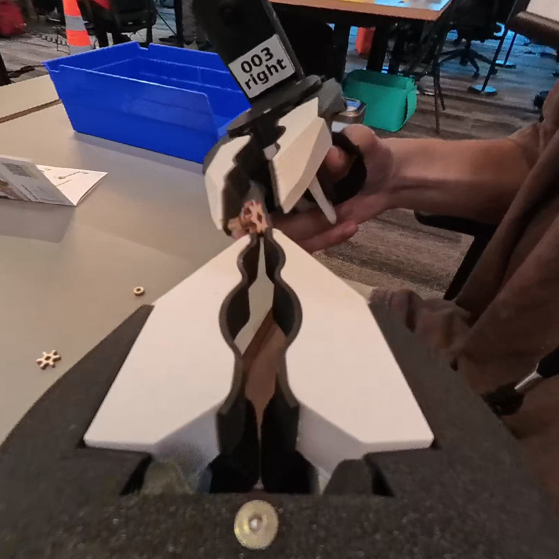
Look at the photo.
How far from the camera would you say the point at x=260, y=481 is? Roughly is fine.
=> ~229 millimeters
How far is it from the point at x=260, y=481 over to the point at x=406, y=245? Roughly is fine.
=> ~1429 millimeters
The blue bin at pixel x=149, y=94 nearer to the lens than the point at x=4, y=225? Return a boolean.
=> false
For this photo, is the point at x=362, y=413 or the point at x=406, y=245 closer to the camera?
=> the point at x=362, y=413
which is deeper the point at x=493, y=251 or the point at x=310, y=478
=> the point at x=493, y=251
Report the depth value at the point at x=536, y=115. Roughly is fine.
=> ~2997 millimeters
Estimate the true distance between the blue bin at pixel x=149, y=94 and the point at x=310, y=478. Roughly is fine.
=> ~483 millimeters
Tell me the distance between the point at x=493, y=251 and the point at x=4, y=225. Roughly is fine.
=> ~481 millimeters
